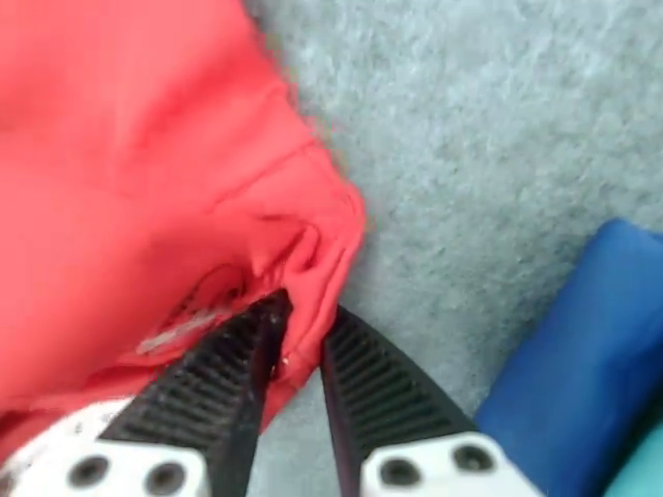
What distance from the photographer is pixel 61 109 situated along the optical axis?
0.102 m

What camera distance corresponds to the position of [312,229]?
0.365 ft

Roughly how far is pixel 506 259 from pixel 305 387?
6.4 cm

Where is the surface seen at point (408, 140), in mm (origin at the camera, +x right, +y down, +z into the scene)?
(19, -23, 107)

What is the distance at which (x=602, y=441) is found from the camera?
0.108 metres

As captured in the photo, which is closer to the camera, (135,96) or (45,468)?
(45,468)

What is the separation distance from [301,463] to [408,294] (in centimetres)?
6.2

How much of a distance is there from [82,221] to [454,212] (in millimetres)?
87

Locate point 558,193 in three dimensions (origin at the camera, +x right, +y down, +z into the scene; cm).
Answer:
(5.5, -1.2, 11.1)

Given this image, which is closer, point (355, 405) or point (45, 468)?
point (45, 468)

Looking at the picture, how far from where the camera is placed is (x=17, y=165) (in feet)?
0.347

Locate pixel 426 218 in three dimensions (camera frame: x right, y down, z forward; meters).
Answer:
(0.024, -0.006, 0.113)

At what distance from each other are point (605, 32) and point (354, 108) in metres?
0.055

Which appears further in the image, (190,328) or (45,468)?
(190,328)

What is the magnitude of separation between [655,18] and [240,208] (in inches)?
3.85

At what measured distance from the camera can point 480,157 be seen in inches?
4.27

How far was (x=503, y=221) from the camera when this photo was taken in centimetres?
11.4

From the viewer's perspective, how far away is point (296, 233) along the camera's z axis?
0.368ft

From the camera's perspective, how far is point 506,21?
0.098m

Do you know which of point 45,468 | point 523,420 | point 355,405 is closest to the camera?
point 45,468

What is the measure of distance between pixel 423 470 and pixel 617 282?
0.058 metres

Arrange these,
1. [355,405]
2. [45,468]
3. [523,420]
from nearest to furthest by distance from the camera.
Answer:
1. [45,468]
2. [355,405]
3. [523,420]

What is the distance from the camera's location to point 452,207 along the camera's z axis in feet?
0.369
